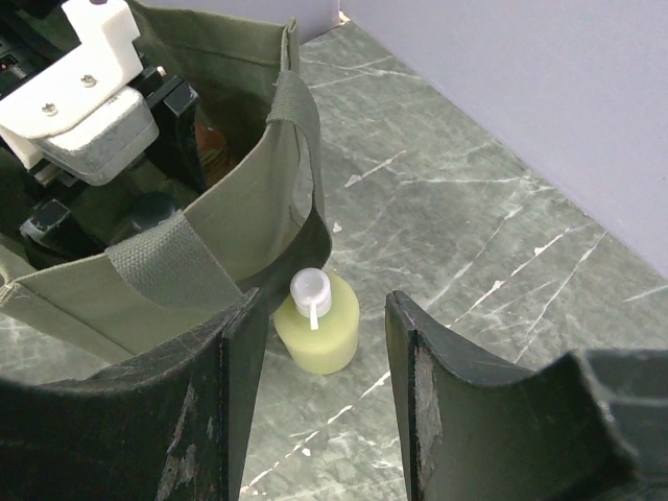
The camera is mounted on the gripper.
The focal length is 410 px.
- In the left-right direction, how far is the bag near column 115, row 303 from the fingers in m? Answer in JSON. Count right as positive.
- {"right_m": -0.126}
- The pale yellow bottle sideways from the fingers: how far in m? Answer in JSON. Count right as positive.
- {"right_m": -0.018}
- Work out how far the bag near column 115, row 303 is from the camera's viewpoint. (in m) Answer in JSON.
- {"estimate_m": 0.232}
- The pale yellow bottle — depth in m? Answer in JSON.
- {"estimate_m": 0.347}
